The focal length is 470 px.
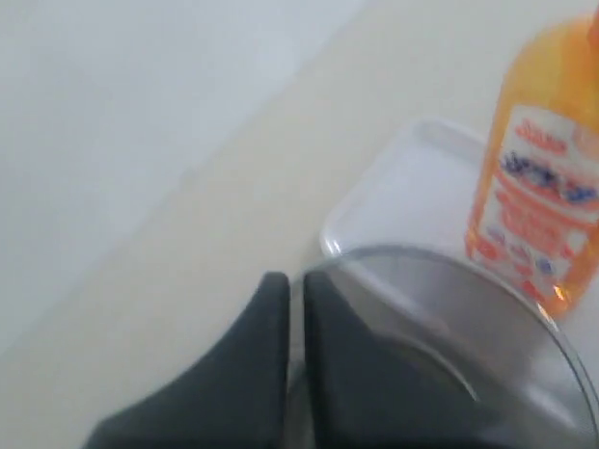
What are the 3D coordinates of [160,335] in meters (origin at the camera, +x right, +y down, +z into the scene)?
(-0.132, 0.105, 0.458)

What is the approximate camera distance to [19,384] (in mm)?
461

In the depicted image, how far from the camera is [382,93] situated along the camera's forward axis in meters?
0.585

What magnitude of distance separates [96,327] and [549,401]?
0.403 meters

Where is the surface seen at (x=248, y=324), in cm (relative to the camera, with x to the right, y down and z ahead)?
(-1.0, 2.0, 9.8)

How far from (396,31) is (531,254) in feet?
1.468

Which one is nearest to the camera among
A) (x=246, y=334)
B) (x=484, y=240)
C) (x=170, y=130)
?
(x=246, y=334)

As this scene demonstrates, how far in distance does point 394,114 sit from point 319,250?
203 mm

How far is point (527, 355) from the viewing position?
0.380 m

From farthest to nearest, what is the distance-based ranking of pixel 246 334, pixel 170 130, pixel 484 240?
pixel 170 130 > pixel 484 240 > pixel 246 334

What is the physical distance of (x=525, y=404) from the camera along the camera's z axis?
36.3 cm

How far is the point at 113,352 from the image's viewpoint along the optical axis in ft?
1.508

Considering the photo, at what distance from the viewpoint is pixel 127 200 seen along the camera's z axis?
483 mm

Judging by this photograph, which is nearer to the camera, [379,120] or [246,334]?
[246,334]

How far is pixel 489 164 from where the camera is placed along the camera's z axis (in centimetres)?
30.7

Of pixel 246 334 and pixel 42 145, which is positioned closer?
pixel 246 334

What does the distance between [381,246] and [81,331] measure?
30.8 centimetres

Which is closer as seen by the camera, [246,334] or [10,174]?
[246,334]

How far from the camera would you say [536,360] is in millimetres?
377

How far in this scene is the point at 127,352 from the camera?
1.498 feet

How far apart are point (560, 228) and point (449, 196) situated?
197 mm

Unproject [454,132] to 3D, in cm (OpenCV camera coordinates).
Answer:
(17.1, -10.1, 52.0)

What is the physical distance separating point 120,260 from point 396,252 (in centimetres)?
29.4
